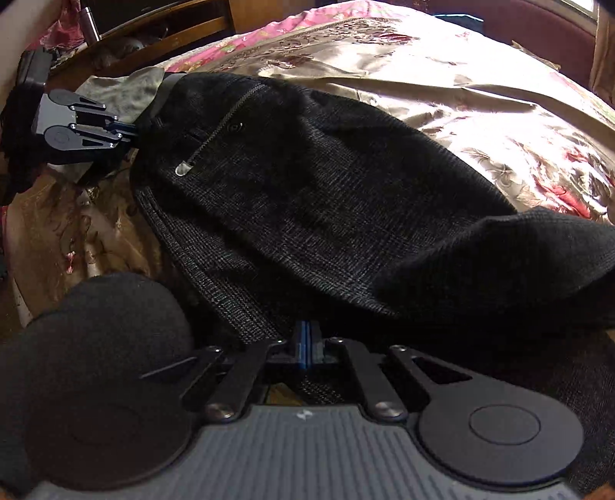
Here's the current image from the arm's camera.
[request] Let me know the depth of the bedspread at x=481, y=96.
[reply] Around 32.2 cm
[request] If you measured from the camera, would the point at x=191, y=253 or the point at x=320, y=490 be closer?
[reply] The point at x=320, y=490
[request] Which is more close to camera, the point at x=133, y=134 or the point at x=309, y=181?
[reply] The point at x=309, y=181
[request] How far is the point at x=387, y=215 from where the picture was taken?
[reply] Around 19.1 cm
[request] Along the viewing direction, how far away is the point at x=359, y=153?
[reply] Around 21.0 cm
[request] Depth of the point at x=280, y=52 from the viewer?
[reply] Around 45.2 cm
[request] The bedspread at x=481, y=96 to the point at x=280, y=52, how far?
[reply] Around 37.5 cm
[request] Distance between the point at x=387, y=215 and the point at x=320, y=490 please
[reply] Around 17.7 cm
